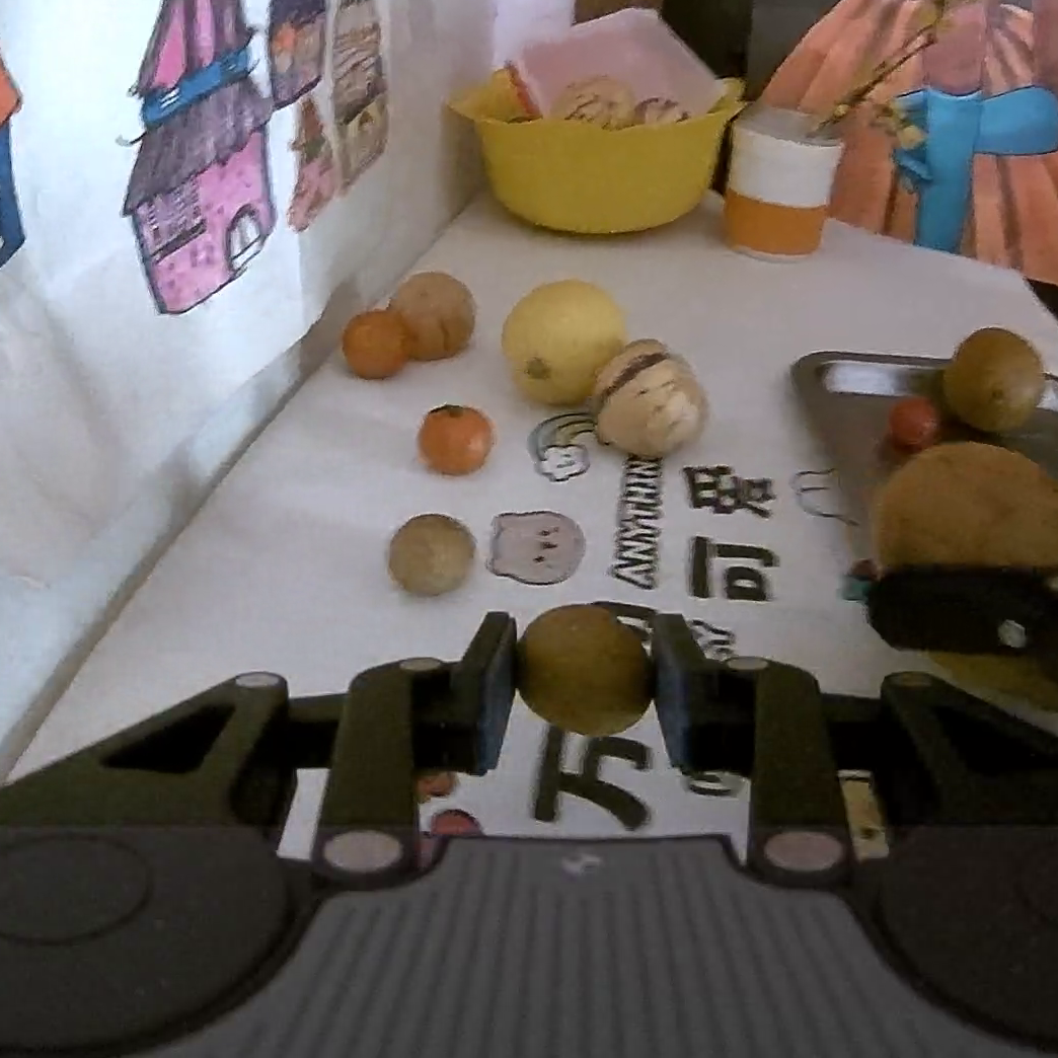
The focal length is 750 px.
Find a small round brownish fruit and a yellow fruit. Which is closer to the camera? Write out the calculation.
Small round brownish fruit: at (579, 665), depth: about 13.7 cm
Yellow fruit: at (562, 330), depth: about 31.8 cm
Depths: 13.7 < 31.8
Closer: small round brownish fruit
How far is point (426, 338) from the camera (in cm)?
36.3
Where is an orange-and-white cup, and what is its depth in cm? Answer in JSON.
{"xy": [781, 166], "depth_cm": 49.2}
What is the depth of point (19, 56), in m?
0.13
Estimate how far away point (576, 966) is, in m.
0.04
